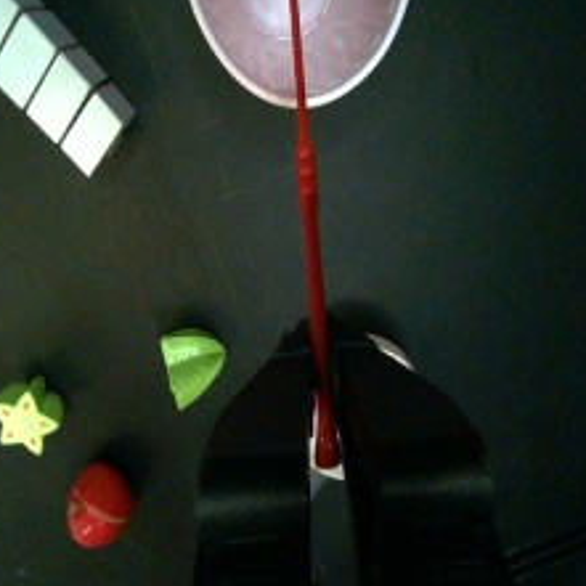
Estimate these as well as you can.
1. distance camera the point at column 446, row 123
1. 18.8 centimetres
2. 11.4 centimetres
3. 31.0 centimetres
3.
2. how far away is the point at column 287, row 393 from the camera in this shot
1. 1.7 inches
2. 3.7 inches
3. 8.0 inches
2.
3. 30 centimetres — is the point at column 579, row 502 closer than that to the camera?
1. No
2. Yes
1.
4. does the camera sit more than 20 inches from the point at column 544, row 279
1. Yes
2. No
2.
